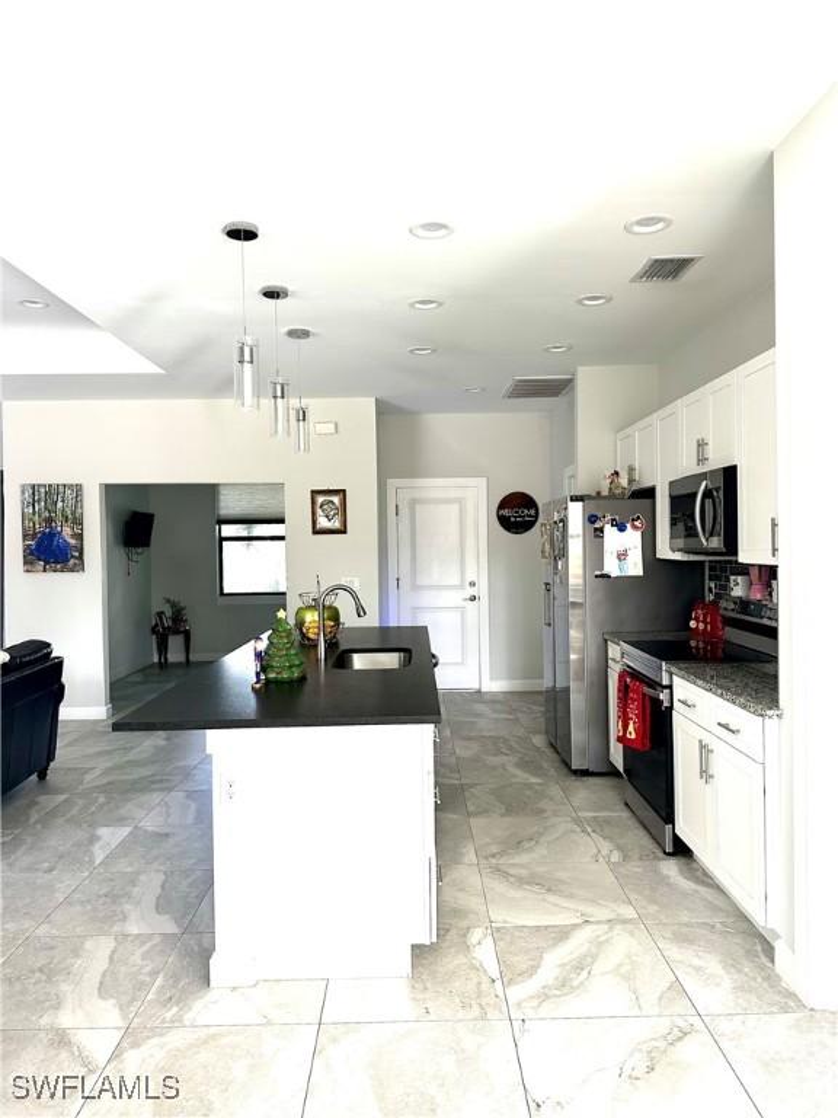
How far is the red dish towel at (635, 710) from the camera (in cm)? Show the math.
Opposite edges: (633, 674), (633, 750)
Real size ≈ 36.5 cm
Size in the image = 750 - 674 = 76 px
Focal length ≈ 750 px
Depth = focal length * real size / size in the image = 750 * 36.5 / 76 = 360.2 cm
